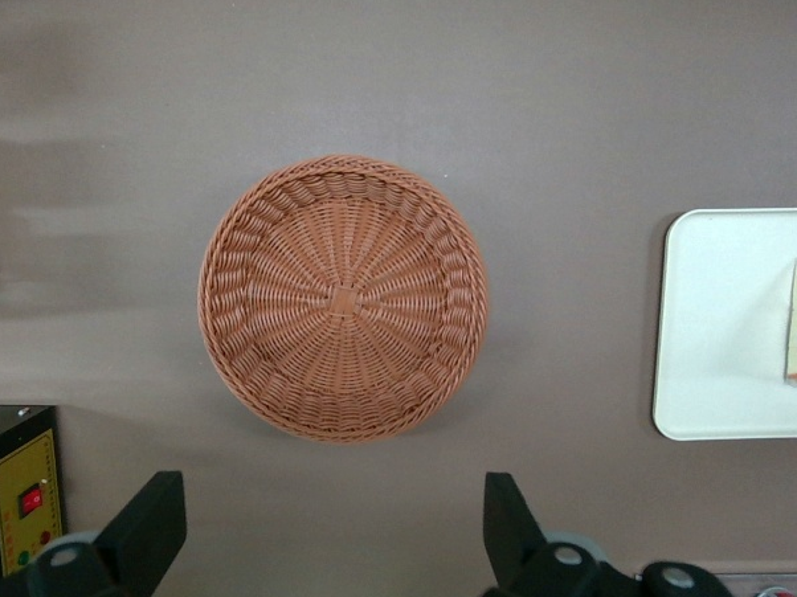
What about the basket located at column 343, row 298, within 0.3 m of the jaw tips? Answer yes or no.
No
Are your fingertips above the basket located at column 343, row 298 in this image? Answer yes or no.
No
